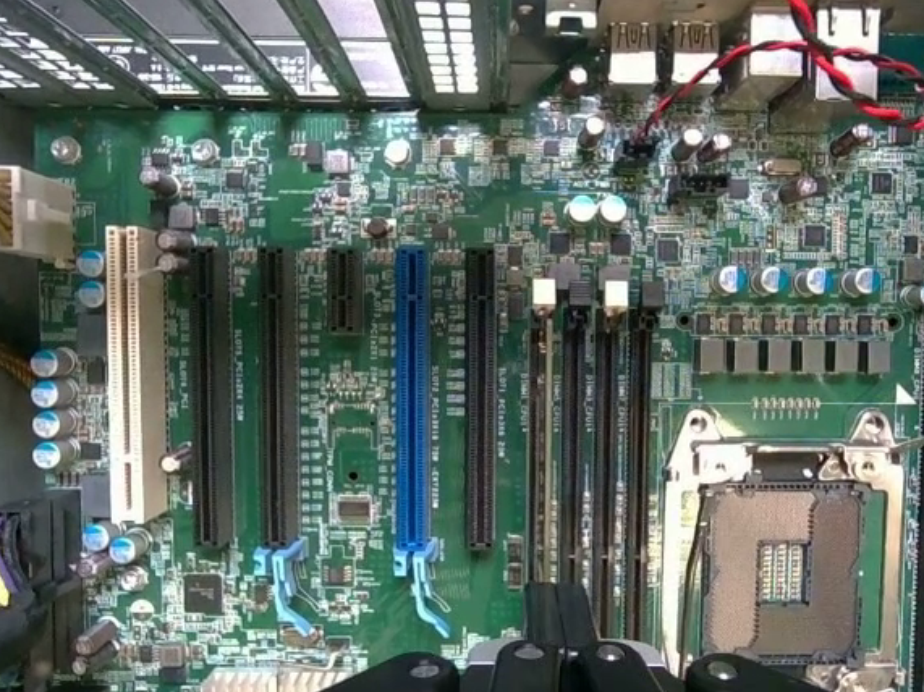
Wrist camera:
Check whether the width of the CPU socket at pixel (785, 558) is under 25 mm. no
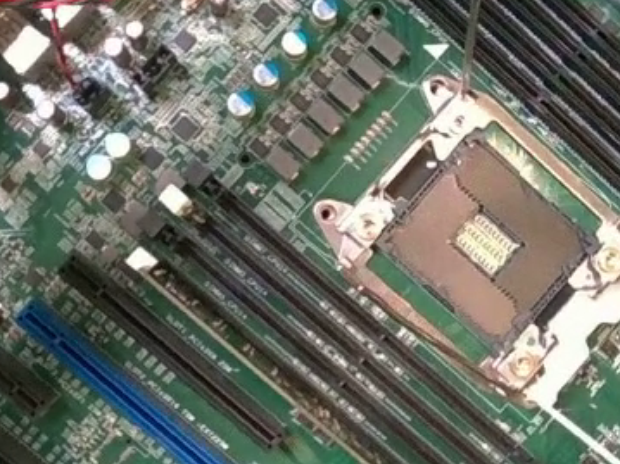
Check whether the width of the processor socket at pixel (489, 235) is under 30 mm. no
